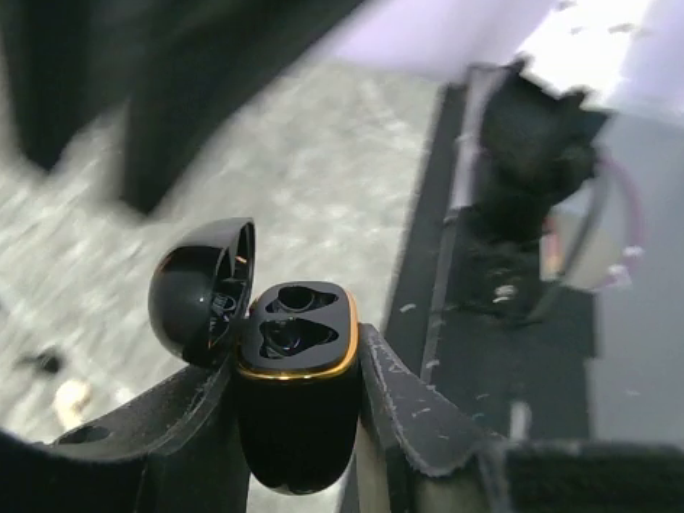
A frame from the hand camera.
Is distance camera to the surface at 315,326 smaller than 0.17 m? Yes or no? Yes.
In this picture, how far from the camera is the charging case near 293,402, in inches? About 3.6 in.
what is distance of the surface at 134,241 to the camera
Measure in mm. About 456 mm.
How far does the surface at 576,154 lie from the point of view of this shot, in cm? About 38.8 cm.
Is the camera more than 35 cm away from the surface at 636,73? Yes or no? Yes.
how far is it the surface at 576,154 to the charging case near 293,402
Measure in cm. About 35.3 cm.
